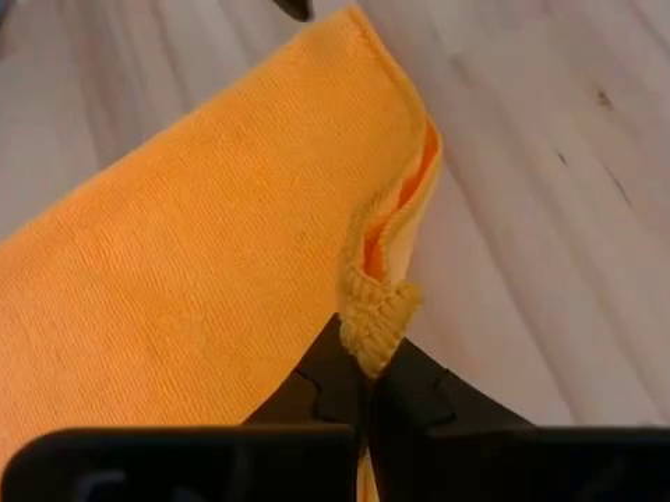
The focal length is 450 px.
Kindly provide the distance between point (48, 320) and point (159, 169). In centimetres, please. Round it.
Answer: 8 centimetres.
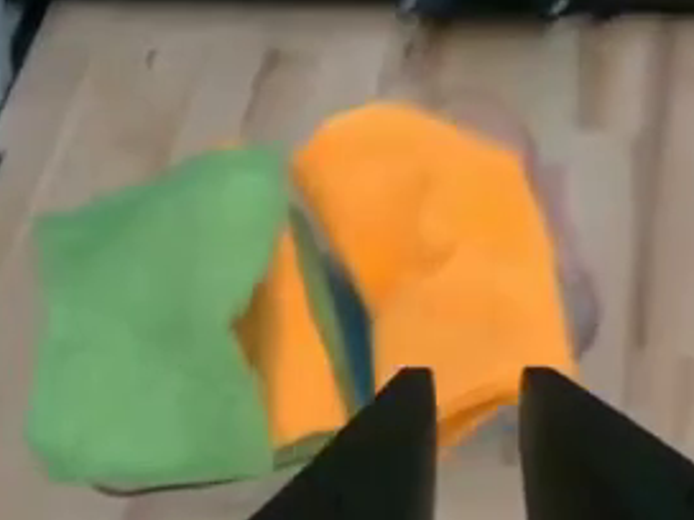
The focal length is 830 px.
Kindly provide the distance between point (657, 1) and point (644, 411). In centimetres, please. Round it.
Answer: 30 centimetres.
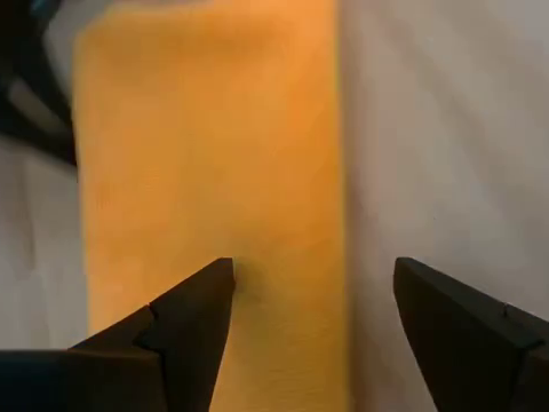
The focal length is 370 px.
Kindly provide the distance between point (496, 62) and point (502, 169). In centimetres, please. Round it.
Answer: 4 centimetres.
